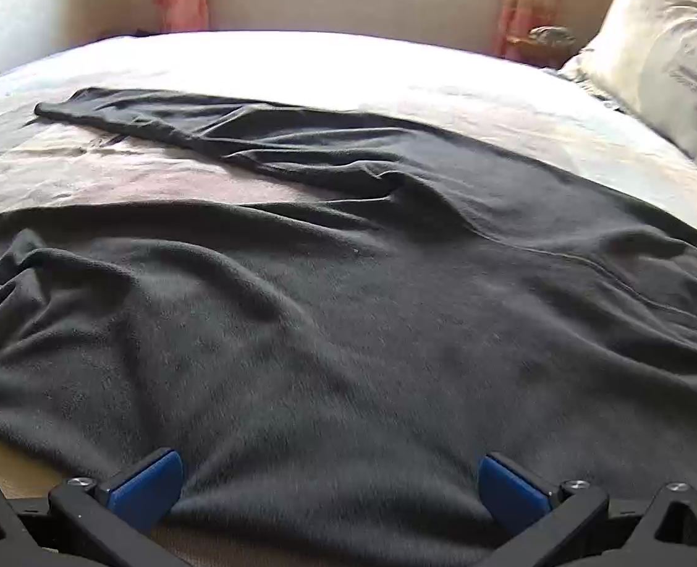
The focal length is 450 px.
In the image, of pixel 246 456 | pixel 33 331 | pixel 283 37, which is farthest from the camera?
pixel 283 37

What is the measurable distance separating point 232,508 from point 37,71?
1265 mm

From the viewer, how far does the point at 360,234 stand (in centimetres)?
25.7

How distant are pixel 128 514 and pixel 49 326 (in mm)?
134

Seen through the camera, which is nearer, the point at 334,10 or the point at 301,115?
the point at 301,115

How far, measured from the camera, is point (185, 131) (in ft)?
1.25

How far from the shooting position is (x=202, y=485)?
0.13 meters

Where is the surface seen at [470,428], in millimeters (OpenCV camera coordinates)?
(45, 52, 159)

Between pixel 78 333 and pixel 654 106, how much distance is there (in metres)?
0.99

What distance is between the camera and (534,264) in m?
0.25

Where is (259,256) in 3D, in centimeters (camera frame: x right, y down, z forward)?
(-4.5, -1.5, 23.5)

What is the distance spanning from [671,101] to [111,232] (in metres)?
0.90

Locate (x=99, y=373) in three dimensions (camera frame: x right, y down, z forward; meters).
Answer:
(-0.100, 0.033, 0.163)

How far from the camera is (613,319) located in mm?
214

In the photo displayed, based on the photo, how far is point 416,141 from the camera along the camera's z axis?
0.41 meters

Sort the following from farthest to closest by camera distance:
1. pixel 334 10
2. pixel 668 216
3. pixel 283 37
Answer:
pixel 334 10
pixel 283 37
pixel 668 216

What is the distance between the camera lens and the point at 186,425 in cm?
14.9

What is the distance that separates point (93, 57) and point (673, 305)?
1.27 m

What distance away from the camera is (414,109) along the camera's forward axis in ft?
1.68

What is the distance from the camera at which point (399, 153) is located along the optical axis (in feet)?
1.24

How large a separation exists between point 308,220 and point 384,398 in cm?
13.2

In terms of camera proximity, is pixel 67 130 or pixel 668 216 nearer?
pixel 668 216

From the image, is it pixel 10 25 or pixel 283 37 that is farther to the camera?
pixel 10 25
